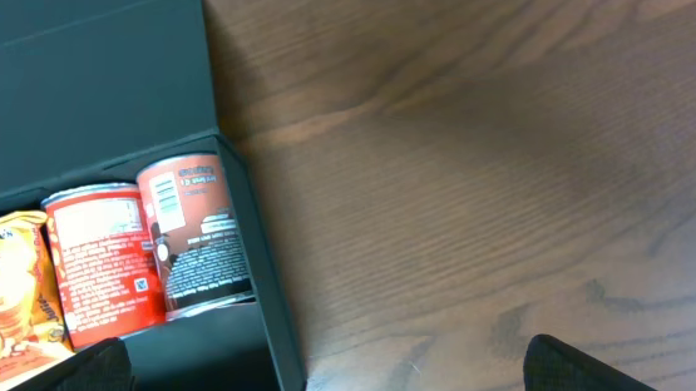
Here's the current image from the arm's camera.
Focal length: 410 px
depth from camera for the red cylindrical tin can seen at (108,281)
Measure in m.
~0.258 metres

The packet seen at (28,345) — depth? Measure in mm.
~248 millimetres

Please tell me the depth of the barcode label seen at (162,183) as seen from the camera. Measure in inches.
~10.3 inches

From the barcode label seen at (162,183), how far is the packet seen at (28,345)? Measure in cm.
~12.8 centimetres

